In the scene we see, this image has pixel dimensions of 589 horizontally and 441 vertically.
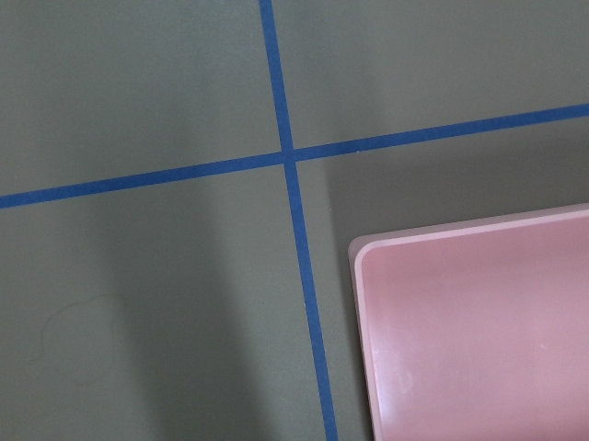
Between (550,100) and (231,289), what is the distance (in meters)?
0.305

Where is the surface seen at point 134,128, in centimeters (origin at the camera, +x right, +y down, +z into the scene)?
(-13.0, -7.4, 34.5)

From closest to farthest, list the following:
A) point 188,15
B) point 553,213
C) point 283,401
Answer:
point 553,213
point 188,15
point 283,401

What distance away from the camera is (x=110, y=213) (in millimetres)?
349

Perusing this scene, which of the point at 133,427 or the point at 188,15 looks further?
the point at 133,427

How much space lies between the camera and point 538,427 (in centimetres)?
36.2

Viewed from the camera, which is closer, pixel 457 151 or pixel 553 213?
pixel 553 213

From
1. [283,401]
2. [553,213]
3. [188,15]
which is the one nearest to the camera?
[553,213]

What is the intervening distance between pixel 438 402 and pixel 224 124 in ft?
0.963

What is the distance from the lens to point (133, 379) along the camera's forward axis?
1.178 ft

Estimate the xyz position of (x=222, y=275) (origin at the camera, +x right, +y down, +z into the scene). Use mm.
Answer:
(-61, 47, 354)

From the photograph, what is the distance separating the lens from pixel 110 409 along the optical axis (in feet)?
1.183

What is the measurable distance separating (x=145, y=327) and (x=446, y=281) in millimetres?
253

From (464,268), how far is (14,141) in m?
0.382

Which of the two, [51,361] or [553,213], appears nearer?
[553,213]

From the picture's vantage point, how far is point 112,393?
0.360 meters

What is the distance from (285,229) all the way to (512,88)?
0.713 feet

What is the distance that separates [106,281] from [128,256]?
1.10 inches

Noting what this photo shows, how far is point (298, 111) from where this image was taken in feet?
1.133

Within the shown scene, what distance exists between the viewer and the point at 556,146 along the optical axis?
1.146ft

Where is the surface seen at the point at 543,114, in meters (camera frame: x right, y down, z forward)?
(0.203, -0.086, 0.347)

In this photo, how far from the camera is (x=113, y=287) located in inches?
13.91

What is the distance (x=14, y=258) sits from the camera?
1.151ft
